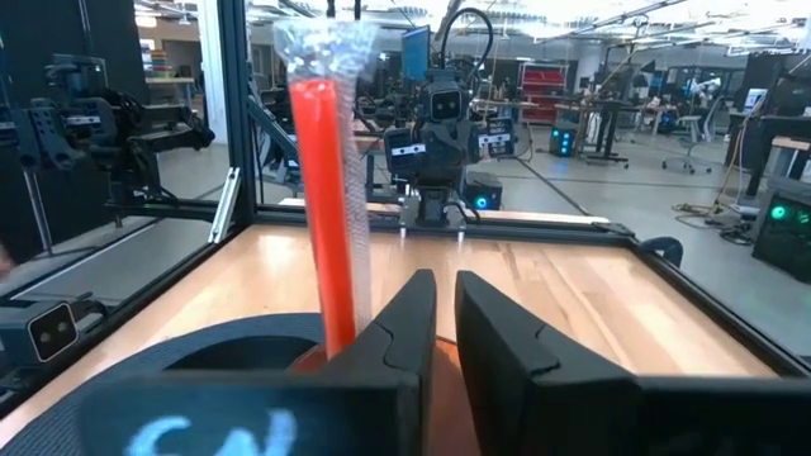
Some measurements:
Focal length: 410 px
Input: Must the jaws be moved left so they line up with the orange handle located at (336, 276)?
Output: yes
